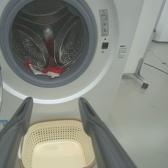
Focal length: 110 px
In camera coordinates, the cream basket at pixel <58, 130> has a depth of 20.4 in.
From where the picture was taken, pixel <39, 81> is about 16.9 in away.
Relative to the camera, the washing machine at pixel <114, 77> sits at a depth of 19.4 in.
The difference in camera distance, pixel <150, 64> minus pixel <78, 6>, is 57.3 in.
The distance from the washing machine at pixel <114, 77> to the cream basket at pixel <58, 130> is 13.7 in.
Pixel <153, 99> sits 40.8 in from the camera.
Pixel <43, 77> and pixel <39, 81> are 1.3 in apart.
